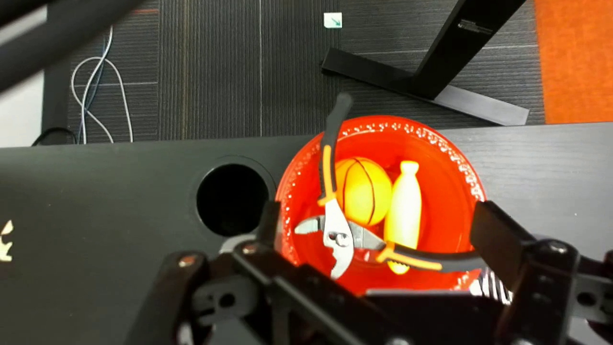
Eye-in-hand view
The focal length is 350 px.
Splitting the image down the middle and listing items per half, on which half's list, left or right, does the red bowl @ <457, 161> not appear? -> left
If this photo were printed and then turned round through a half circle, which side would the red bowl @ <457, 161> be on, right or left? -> left
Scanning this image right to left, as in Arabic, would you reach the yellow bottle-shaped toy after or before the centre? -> before
